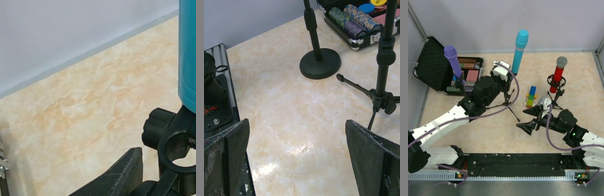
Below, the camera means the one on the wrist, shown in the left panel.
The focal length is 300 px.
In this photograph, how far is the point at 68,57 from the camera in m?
0.658

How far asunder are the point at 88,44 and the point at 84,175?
0.964ft

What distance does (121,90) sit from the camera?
55.4 cm

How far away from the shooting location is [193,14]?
0.091 m

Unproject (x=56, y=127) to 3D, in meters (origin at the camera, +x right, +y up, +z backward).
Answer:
(-0.069, -0.052, -0.547)

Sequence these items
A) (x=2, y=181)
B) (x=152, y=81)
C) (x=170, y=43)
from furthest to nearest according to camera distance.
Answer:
(x=170, y=43), (x=152, y=81), (x=2, y=181)

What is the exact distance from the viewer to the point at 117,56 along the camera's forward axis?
0.611 m

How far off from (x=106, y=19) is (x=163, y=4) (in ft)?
0.431

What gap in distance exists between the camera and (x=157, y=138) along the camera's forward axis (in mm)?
119

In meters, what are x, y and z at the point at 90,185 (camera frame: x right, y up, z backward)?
(-0.002, -0.029, -0.101)

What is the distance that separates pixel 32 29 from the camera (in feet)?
1.959

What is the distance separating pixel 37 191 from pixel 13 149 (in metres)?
0.095

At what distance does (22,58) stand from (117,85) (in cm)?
19.2

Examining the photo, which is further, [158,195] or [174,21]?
[174,21]

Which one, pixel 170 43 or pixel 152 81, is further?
pixel 170 43

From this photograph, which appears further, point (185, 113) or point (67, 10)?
point (67, 10)

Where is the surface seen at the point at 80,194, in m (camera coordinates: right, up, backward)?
(-0.005, -0.029, -0.094)

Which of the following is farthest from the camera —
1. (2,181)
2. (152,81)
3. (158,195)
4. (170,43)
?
(170,43)

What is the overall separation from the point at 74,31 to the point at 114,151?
26.7cm

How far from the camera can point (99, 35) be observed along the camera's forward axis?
65.4cm

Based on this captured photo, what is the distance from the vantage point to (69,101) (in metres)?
0.574

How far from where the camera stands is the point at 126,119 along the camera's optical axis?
51.4 cm
